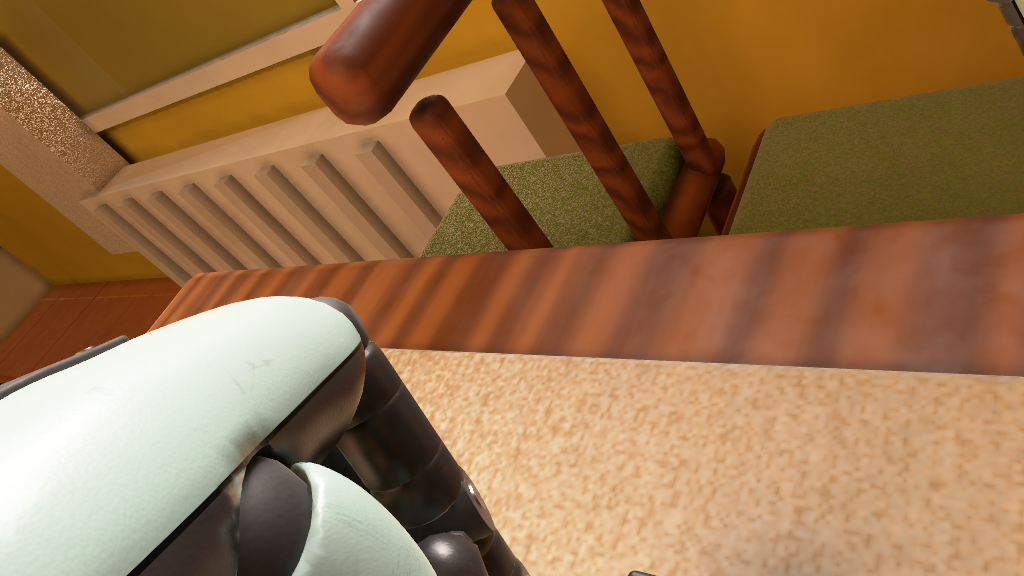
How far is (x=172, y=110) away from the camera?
2.036 metres

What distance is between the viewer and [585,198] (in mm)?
933

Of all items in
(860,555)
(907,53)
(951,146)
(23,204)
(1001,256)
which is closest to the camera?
(860,555)

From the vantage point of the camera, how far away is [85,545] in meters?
0.062

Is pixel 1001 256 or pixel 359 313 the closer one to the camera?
pixel 1001 256

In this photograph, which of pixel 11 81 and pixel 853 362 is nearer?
pixel 853 362

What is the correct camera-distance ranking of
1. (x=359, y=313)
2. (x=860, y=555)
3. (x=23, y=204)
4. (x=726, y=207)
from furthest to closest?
(x=23, y=204), (x=726, y=207), (x=359, y=313), (x=860, y=555)

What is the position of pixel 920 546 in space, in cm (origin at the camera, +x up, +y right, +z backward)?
(-9.3, 14.7, -27.3)

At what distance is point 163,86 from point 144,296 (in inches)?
57.95

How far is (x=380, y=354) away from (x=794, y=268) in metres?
0.316

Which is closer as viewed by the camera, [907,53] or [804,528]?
[804,528]

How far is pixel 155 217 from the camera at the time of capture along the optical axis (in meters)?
2.195

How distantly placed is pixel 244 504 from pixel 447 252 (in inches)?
37.19

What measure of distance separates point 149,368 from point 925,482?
28.9cm

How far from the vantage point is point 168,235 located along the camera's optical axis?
2223 millimetres

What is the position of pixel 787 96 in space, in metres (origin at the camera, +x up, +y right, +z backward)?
(0.305, 0.439, -1.210)

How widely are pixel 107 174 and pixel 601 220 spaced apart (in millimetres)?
1946

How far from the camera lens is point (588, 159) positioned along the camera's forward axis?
0.745 metres

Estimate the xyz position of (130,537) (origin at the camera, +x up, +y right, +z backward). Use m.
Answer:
(-0.021, -0.033, -0.065)

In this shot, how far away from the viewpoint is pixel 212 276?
2.745 ft

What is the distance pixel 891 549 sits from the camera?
0.910 feet

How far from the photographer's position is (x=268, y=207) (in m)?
1.853

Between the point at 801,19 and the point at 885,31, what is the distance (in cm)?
11.4
